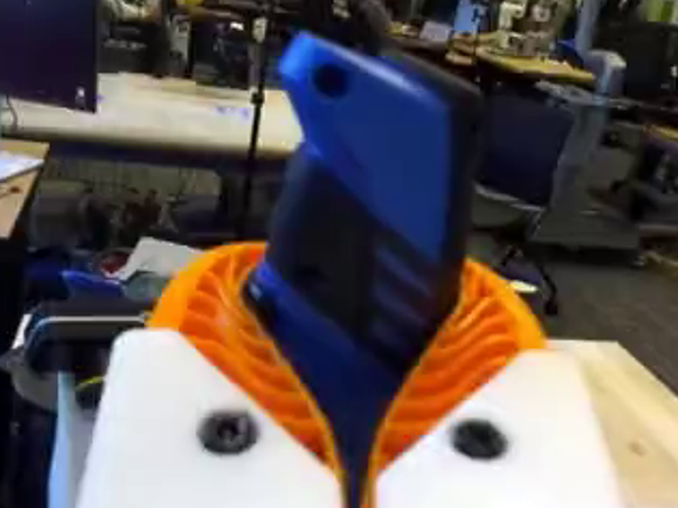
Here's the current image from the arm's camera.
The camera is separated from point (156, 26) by 14.8 ft.
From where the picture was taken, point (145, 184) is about 10.3 ft away.
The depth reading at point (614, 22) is 15.0 ft.
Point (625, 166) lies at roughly 16.8 ft from the camera.
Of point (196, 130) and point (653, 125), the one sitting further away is point (653, 125).
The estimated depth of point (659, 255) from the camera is 14.8 ft.
